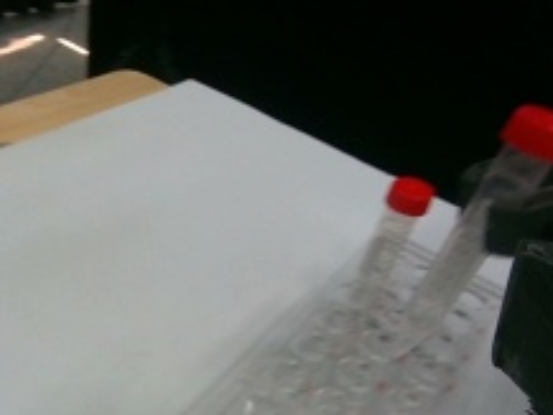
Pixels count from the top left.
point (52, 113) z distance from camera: 55.9 cm
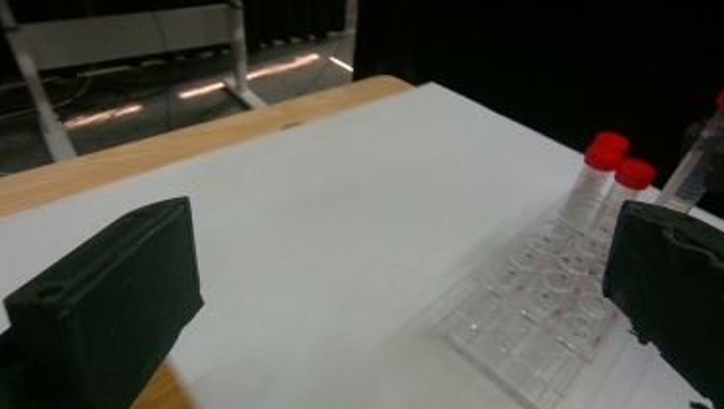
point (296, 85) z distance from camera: 204.1 cm
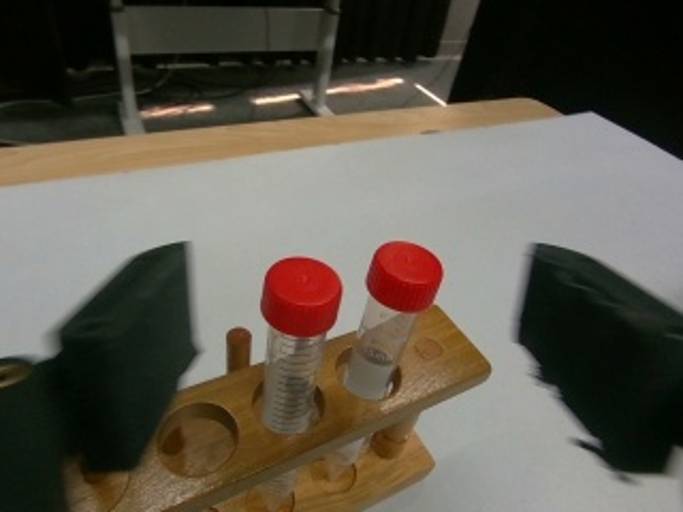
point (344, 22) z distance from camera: 225.7 cm
